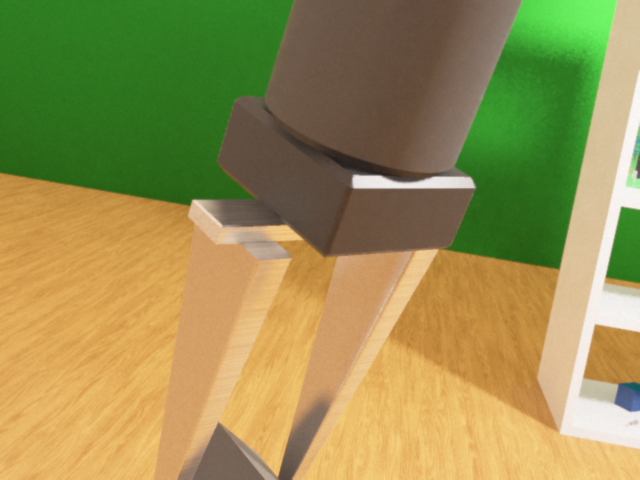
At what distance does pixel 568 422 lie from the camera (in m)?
1.495

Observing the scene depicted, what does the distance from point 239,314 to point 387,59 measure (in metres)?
0.083

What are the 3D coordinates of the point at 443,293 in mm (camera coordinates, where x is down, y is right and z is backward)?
(148, 341, -2411)

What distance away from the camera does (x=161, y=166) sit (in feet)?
10.318

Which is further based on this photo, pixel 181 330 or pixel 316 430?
pixel 316 430

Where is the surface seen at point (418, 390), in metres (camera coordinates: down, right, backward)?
(0.277, 0.181, -1.604)

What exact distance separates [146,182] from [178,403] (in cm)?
295.1

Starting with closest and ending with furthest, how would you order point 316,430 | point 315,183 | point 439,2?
1. point 439,2
2. point 315,183
3. point 316,430

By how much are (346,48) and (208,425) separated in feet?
0.417

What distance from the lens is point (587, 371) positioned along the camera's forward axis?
6.200ft

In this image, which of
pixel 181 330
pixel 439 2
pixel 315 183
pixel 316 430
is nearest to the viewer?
pixel 439 2

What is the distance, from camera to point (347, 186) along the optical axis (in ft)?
0.753

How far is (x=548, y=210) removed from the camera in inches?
118.82

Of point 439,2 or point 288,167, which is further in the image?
point 288,167

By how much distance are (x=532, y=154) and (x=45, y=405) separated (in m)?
2.117

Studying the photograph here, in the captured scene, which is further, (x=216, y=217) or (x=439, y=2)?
(x=216, y=217)

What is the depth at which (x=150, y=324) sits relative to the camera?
5.711ft

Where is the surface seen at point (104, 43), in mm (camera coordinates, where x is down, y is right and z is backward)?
(-697, -764, -3092)

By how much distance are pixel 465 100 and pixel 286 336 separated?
62.44 inches

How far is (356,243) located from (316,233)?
0.47 inches

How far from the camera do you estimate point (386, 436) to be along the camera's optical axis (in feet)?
4.500

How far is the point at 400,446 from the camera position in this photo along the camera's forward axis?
4.402 ft

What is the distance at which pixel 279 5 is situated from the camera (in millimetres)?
3002
